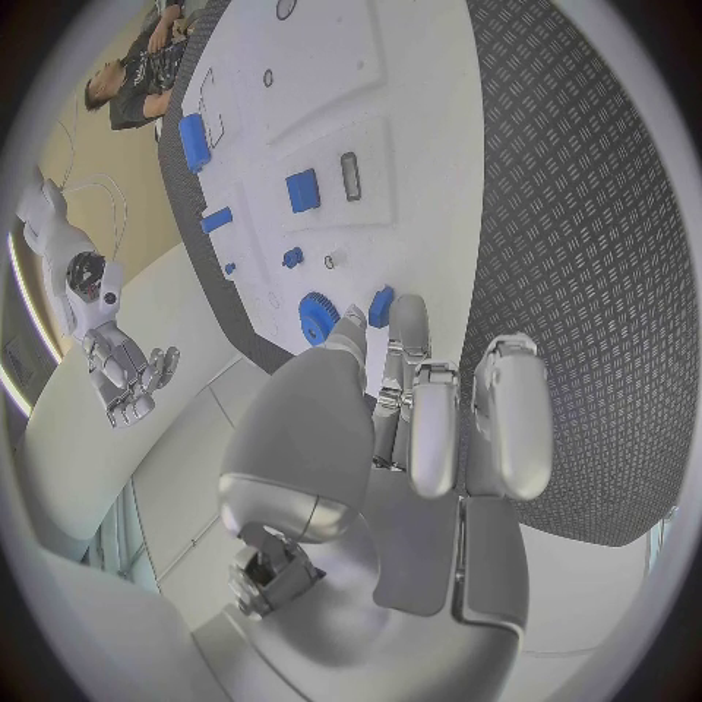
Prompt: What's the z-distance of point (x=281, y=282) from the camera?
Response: approx. 222mm

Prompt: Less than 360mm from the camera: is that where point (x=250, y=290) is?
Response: yes

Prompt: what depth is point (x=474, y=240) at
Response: approx. 93mm

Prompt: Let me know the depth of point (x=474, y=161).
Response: approx. 71mm

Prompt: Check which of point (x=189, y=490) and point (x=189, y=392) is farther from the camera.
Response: point (x=189, y=392)

